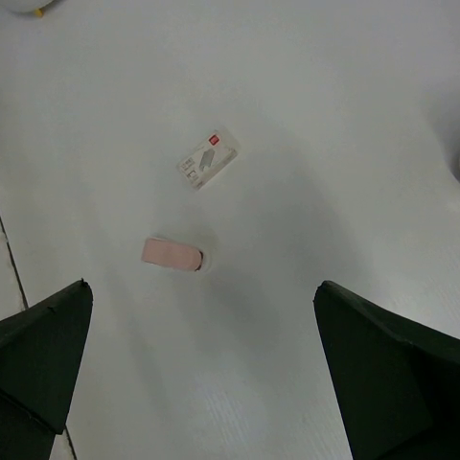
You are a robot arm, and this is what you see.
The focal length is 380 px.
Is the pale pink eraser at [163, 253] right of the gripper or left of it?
left
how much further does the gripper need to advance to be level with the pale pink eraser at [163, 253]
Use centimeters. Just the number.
13.5
